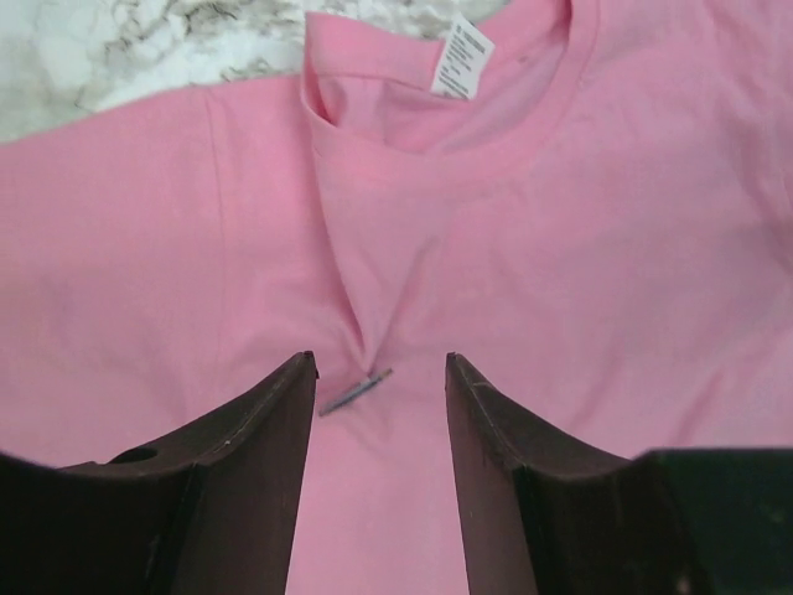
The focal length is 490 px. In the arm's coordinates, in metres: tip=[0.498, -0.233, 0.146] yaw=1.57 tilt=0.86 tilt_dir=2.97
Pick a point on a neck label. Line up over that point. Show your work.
Neck label: pixel (466, 52)
Spot straight below the gripper: (346, 331)
Offset right in the image ≈ 0.064 m
Offset up in the image ≈ 0.149 m
Image right, in the arm's axes = (cos(yaw), sin(yaw)) = (cos(1.57), sin(1.57)) = (0.001, 1.000)
Image up, in the arm's axes = (-sin(yaw), cos(yaw)) = (-1.000, 0.001)
Move = offset right × image right + offset up × image up = 0.064 × (0.001, 1.000) + 0.149 × (-1.000, 0.001) = (-0.149, 0.064) m
Target = tip + move = (0.498, -0.233) + (-0.149, 0.064) = (0.349, -0.169) m
Distance to move = √((-0.149)² + 0.064²) = 0.162 m
Lined up before the move (within 0.02 m)? 0.162 ≥ 0.02, so no
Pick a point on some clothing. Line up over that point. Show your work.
Clothing: pixel (576, 228)
Spot straight below the gripper: (346, 331)
Offset right in the image ≈ 0.135 m
Offset up in the image ≈ 0.058 m
Image right, in the arm's axes = (cos(yaw), sin(yaw)) = (cos(1.57), sin(1.57)) = (0.001, 1.000)
Image up, in the arm's axes = (-sin(yaw), cos(yaw)) = (-1.000, 0.001)
Move = offset right × image right + offset up × image up = 0.135 × (0.001, 1.000) + 0.058 × (-1.000, 0.001) = (-0.058, 0.135) m
Target = tip + move = (0.498, -0.233) + (-0.058, 0.135) = (0.440, -0.098) m
Distance to move = √((-0.058)² + 0.135²) = 0.147 m
Lined up before the move (within 0.02 m)? 0.147 ≥ 0.02, so no
